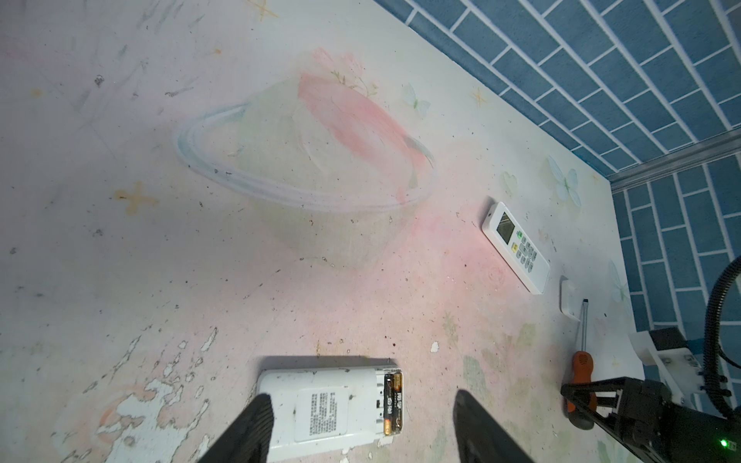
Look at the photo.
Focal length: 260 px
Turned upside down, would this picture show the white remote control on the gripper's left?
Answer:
Yes
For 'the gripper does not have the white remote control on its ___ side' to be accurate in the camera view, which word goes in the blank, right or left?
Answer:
Left
